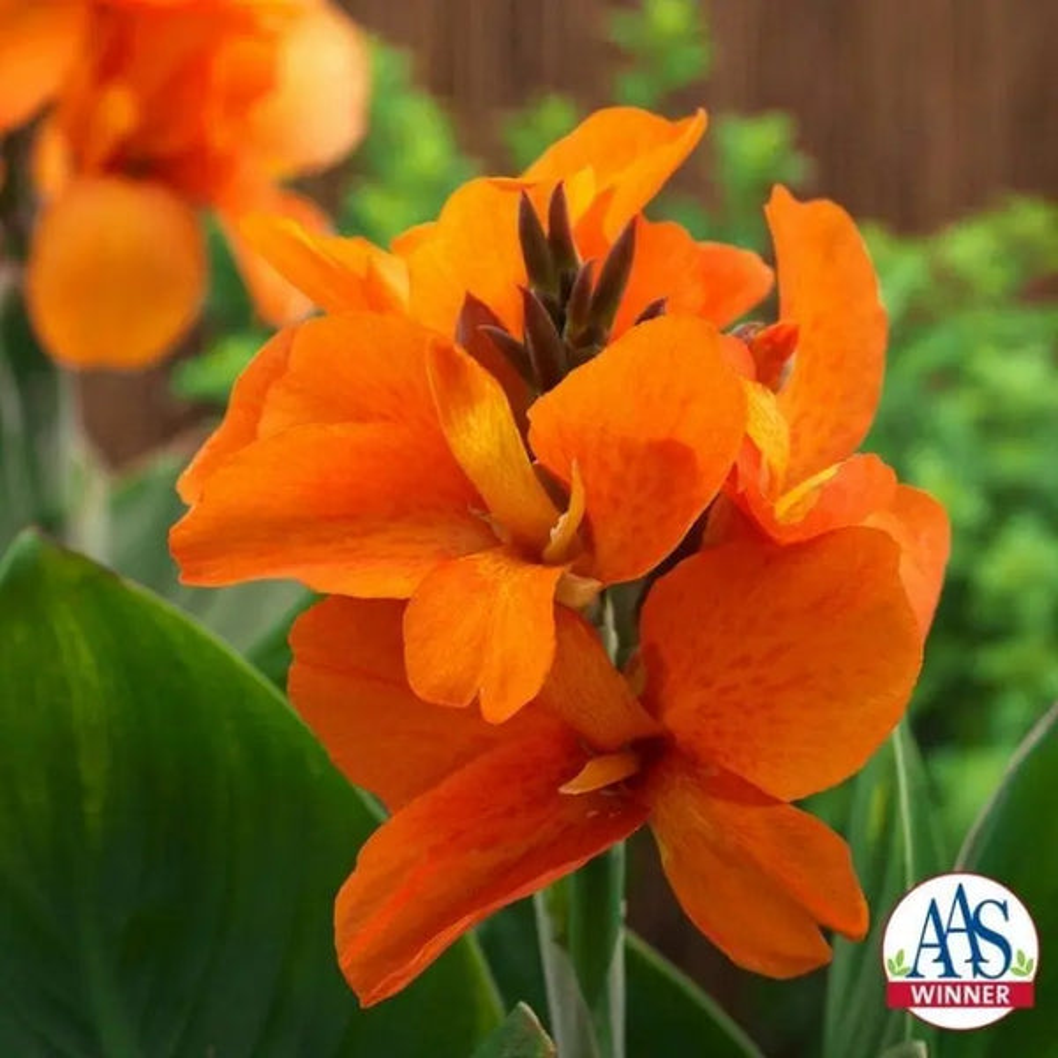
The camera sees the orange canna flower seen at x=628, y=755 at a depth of 540 millimeters.
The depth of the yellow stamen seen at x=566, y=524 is 517 millimeters.
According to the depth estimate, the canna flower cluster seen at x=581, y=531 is 531 millimeters from the camera.
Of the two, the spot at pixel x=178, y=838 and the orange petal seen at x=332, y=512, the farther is the spot at pixel x=178, y=838.
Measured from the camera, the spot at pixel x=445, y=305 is 569 millimeters away.
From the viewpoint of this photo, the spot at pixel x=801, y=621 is 511 millimeters away.
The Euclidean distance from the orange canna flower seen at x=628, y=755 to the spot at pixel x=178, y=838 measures 172 millimeters.
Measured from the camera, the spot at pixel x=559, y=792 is 530 millimeters away.
